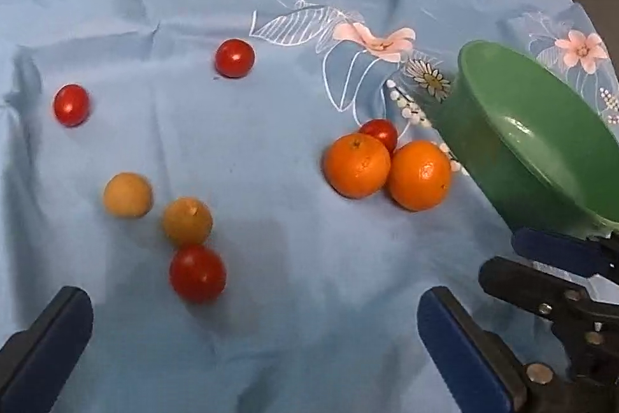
Which side of the image would the tan round fruit at (x=130, y=192) move toward on its way to the green bowl at (x=547, y=163), the left or the right? Answer: Right.
Would the gripper, opening to 4 cm, be too small for the red tomato at (x=197, y=275)? True or false? Answer: False.
Horizontally, relative to the green bowl at (x=547, y=163), is the red tomato at (x=197, y=275) left or right in the picture? Answer: Left.
Tell me whether the tan round fruit at (x=130, y=192) has to head closer to the camera or farther from the camera to reach the green bowl at (x=547, y=163). Answer: Farther.
The green bowl at (x=547, y=163) is staying where it is; to get the red tomato at (x=197, y=275) there, must it go farther from the camera or closer to it? Answer: Farther.
In the image, should the tan round fruit at (x=130, y=192) move up or down to reach the red tomato at (x=197, y=275)? Answer: Down.
